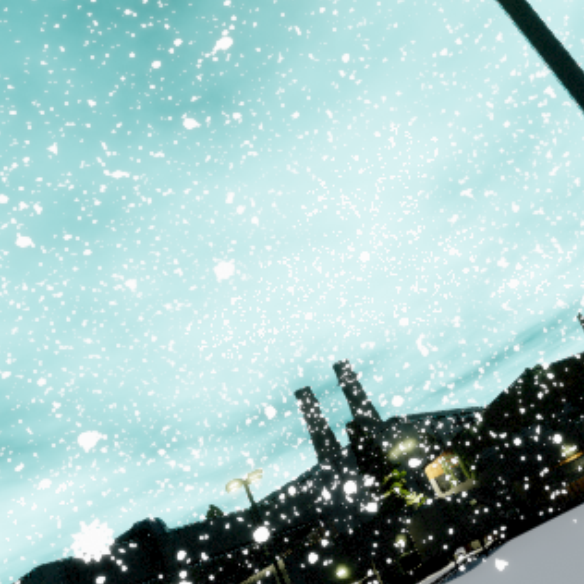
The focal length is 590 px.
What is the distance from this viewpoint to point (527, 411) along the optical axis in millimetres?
45446

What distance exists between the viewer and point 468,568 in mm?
33880

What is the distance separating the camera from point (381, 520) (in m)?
42.2

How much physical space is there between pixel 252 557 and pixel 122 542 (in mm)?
10389

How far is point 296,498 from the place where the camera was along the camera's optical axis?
49.9 metres

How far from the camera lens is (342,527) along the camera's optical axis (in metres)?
72.3

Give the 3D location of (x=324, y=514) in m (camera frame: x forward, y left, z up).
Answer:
(50.68, -3.19, -19.23)

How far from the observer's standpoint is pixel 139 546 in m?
37.7

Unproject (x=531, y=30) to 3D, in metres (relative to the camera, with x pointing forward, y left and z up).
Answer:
(4.73, -2.03, 2.19)

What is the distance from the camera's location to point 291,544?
46476 mm

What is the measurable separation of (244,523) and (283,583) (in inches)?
479

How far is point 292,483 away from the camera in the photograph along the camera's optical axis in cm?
7634

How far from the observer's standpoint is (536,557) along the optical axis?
23.0m

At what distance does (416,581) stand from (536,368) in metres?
18.7

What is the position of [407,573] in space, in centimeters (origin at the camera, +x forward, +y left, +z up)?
(3885, -804, -1912)
